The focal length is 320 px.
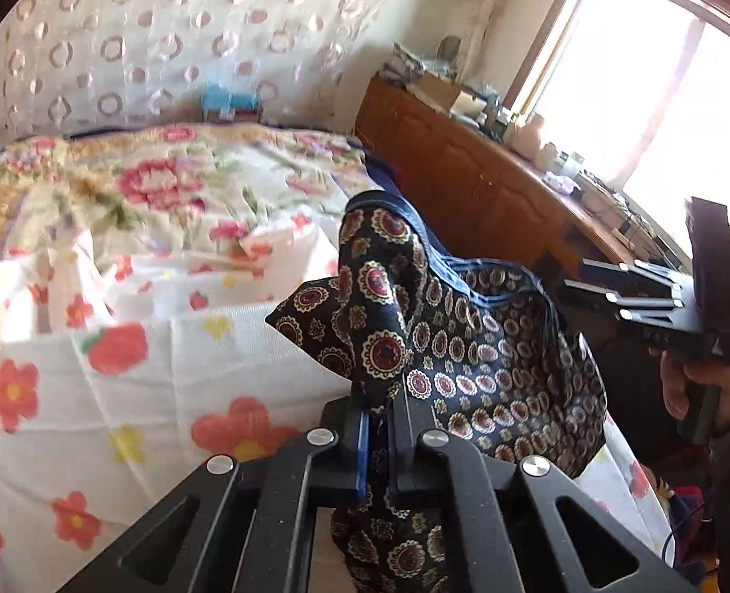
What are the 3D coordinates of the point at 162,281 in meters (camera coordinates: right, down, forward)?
(-0.356, -0.025, 0.492)

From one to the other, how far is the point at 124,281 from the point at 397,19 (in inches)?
79.79

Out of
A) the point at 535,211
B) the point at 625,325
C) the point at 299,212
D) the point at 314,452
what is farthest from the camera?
the point at 535,211

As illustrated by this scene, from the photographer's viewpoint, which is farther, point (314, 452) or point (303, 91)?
point (303, 91)

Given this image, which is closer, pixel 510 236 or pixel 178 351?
pixel 178 351

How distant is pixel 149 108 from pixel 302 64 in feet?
2.874

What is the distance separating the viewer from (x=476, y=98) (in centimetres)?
135.9

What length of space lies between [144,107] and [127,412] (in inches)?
70.97

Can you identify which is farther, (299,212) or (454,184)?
(454,184)

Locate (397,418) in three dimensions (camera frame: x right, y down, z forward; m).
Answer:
(0.009, 0.035, 0.088)

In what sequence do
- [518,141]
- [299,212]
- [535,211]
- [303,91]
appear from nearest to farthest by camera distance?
1. [299,212]
2. [535,211]
3. [518,141]
4. [303,91]

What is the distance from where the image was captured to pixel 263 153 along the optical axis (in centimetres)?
94.9

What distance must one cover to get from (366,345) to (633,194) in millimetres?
1692

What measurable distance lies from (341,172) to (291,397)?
95.8 centimetres

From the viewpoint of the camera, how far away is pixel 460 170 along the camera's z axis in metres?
1.374

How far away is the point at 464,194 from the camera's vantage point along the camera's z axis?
4.542ft

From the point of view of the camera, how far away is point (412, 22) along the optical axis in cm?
148.9

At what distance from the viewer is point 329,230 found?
0.763 metres

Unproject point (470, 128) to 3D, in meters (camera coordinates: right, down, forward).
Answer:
(0.501, -0.811, 1.352)

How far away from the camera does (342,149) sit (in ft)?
3.839

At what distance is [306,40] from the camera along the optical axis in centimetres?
134.7

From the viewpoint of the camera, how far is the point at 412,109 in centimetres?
153.3

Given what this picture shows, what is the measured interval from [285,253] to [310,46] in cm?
155.7
